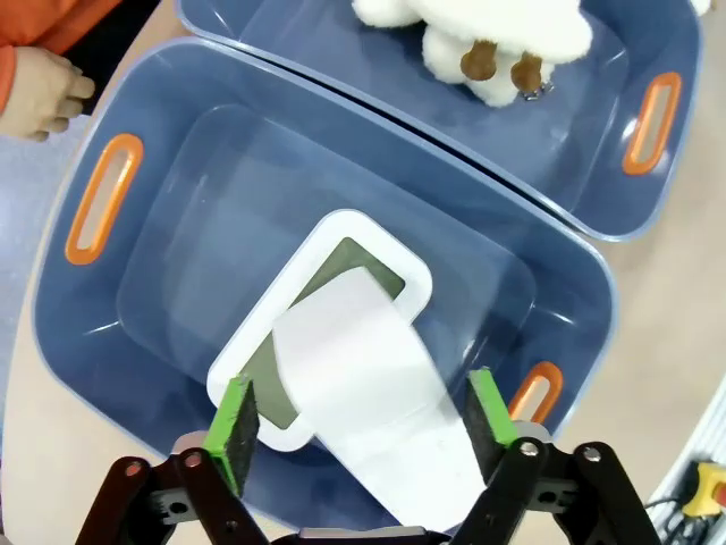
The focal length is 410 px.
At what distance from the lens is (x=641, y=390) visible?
0.280 m

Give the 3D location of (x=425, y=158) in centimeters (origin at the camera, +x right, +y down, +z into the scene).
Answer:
(2.9, -5.4, 17.9)

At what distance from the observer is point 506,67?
20.3 centimetres

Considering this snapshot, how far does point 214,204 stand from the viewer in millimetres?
257

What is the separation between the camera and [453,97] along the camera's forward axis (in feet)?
0.828

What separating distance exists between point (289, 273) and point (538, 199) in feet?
0.419

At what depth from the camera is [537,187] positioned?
10.11 inches

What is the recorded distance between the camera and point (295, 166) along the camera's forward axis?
0.254 meters

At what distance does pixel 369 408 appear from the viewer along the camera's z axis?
13.4 centimetres

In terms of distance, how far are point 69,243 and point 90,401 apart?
0.295 feet

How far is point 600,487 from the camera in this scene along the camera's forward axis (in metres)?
0.080

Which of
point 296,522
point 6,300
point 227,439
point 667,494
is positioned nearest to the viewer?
point 227,439

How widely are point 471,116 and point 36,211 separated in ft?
5.039

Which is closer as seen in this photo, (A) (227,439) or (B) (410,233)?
(A) (227,439)

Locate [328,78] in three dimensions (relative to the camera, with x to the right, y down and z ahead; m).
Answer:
(-0.015, -0.088, 0.167)

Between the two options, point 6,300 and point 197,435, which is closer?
point 197,435

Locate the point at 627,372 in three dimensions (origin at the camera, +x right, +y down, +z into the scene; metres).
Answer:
(0.214, 0.076, 0.279)

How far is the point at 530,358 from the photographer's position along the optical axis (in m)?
0.234

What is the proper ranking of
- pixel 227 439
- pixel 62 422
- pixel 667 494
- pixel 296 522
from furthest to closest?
pixel 667 494, pixel 62 422, pixel 296 522, pixel 227 439

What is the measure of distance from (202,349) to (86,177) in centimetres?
13.9

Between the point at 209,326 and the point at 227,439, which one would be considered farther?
the point at 209,326

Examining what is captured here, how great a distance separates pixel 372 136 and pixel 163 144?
137mm

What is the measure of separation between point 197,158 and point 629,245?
0.319 metres
